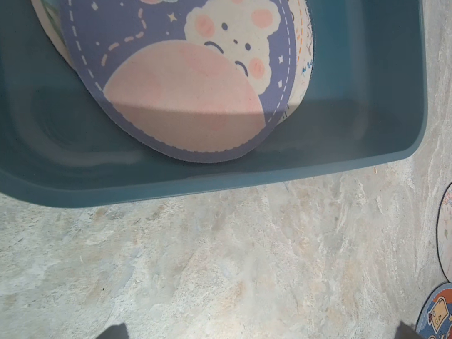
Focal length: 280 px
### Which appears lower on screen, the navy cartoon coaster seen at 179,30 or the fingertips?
The fingertips

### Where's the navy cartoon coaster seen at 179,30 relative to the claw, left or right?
Left

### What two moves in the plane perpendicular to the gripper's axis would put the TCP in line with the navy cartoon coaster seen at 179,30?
Left 2.4 inches and up 3.2 inches

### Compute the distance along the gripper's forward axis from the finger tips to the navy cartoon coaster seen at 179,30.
6.3 inches

